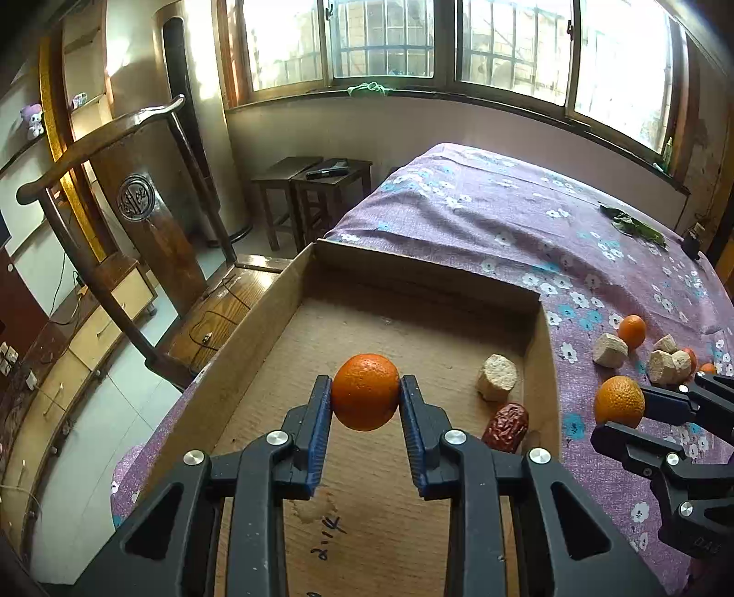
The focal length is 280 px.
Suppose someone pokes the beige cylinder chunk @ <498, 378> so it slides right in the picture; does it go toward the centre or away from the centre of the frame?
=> away from the centre
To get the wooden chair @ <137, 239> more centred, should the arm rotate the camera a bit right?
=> no
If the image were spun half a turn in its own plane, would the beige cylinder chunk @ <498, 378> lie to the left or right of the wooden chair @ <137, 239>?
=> left
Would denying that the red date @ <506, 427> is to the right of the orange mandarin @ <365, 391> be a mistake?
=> yes
